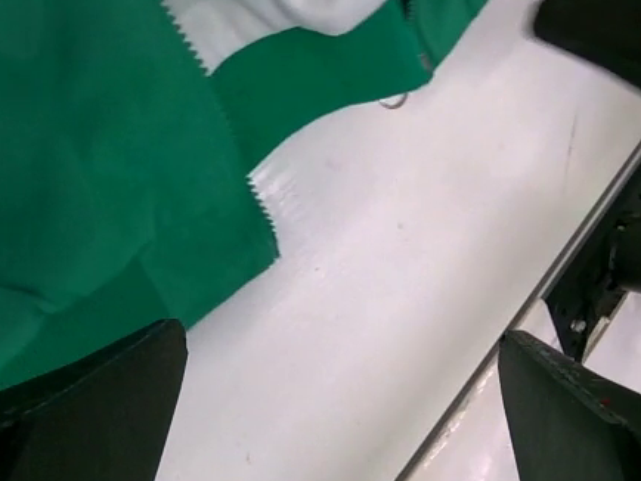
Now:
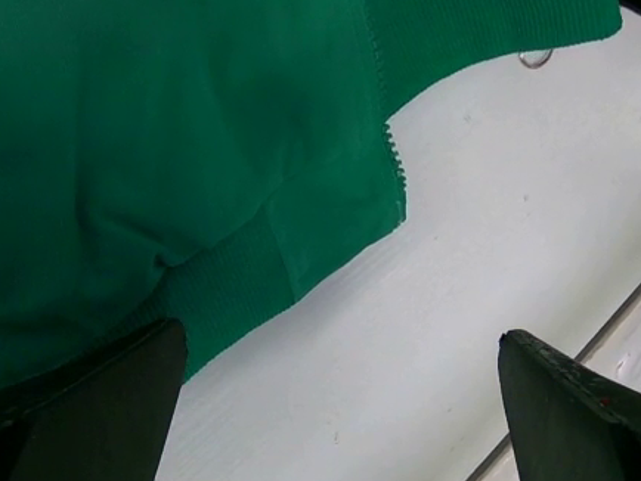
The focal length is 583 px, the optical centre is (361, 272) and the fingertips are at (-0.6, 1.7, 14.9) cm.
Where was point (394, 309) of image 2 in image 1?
[286, 335]
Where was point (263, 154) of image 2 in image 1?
[132, 214]
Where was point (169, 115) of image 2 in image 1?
[38, 193]
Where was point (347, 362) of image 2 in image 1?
[248, 386]
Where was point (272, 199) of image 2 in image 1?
[145, 251]
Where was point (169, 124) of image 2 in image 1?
[38, 200]
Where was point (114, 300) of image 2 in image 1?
out of view
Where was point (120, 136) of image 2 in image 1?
out of view
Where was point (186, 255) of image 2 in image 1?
[65, 303]
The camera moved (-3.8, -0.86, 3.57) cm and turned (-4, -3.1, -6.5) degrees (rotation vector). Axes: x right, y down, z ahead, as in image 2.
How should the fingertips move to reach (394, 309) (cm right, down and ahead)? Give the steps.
Same point in image 1: (286, 335)
Lens distortion: small
Corrected for the turn = (286, 335) rotated by (4, 3.1, 6.5) degrees = (314, 287)
Parallax in x = 314 - 394 = -80 px
Pixels from centre = 314 - 361 = -47 px
Depth = (focal length × move right - pixels from centre × move ahead) / parallax = (583 × (-3.8) - (-47) × 3.57) / (-80) = (-2215.4 - (-167.79)) / (-80) = -2047.61 / (-80) = 25.6 cm
Right of the camera = (x - centre x) × depth / focal length = (394 - 361) × 25.6 / 583 = 1.4 cm
Down from the camera = (y - centre y) × depth / focal length = (309 - 272) × 25.6 / 583 = 1.6 cm
From the fingertips = (right, down, depth) - fingertips = (1.4, 1.6, 25.6) - (-0.6, 1.7, 14.9) = (2.0, -0.1, 10.7) cm
Between the fingers? no
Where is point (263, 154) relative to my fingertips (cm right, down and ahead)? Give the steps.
Same point in image 1: (132, 214)
Lens distortion: small
Corrected for the turn = (132, 214) rotated by (4, 3.1, 6.5) degrees = (176, 150)
Parallax in x = 176 - 263 = -87 px
Pixels from centre = 176 - 361 = -185 px
Depth = (focal length × move right - pixels from centre × move ahead) / parallax = (583 × (-3.8) - (-185) × 3.57) / (-87) = (-2215.4 - (-660.45)) / (-87) = -1554.95 / (-87) = 17.9 cm
Right of the camera = (x - centre x) × depth / focal length = (263 - 361) × 17.9 / 583 = -3.0 cm
Down from the camera = (y - centre y) × depth / focal length = (154 - 272) × 17.9 / 583 = -3.6 cm
From the fingertips = (right, down, depth) - fingertips = (-3.0, -3.6, 17.9) - (-0.6, 1.7, 14.9) = (-2.4, -5.3, 3.0) cm
Between the fingers? no
